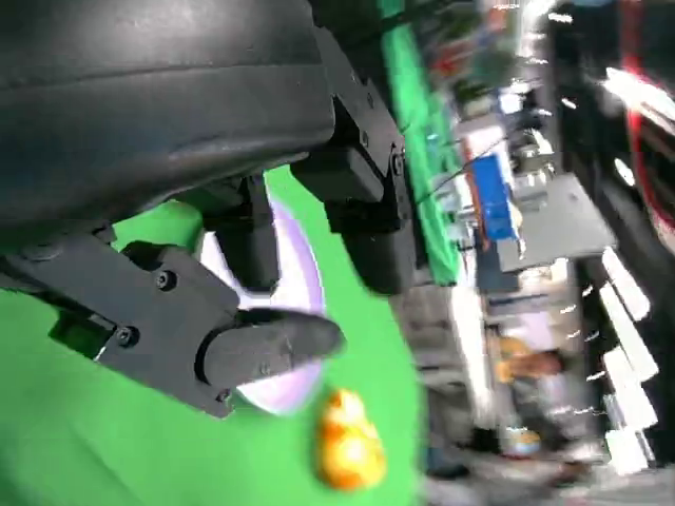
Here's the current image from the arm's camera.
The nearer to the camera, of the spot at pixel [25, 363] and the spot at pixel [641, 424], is the spot at pixel [25, 363].
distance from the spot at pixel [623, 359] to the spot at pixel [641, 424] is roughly 71 cm
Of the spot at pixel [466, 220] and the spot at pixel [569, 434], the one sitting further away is the spot at pixel [569, 434].
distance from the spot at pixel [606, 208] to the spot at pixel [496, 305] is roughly 182 cm
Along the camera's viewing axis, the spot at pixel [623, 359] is 478 cm out.
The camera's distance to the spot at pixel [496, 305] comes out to 567 cm.
